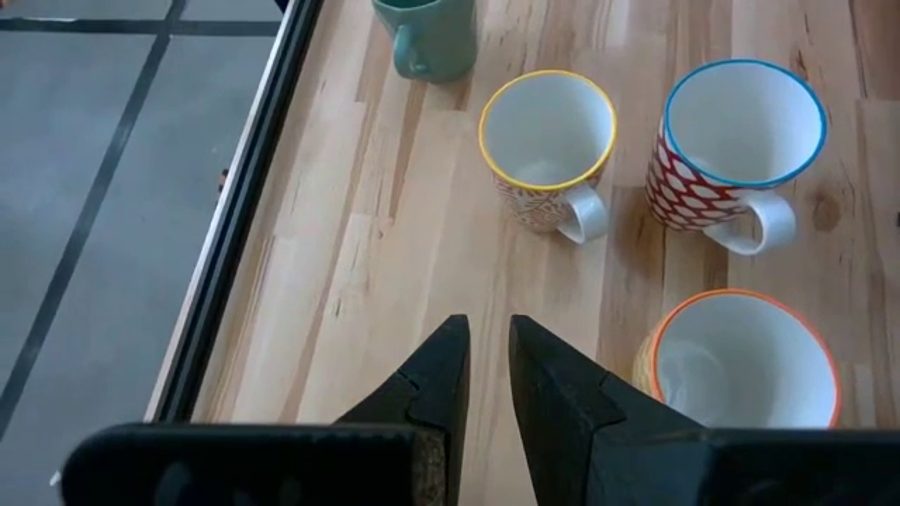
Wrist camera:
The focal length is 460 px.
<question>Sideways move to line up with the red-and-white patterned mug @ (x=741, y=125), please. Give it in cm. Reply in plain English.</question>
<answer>Taken left-right from the claw, the red-and-white patterned mug @ (x=741, y=125) is located 17.6 cm right.</answer>
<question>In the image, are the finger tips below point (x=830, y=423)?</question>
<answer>No.</answer>
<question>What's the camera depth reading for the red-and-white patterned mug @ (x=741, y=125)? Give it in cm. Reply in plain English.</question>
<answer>The red-and-white patterned mug @ (x=741, y=125) appears at a camera distance of 29.2 cm.</answer>
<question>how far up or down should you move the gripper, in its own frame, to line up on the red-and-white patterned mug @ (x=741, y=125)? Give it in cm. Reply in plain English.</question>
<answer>In the end effector frame, the vertical misalignment between the approach axis and the red-and-white patterned mug @ (x=741, y=125) is 3.6 cm up.</answer>
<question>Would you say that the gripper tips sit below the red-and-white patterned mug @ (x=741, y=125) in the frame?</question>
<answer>Yes.</answer>
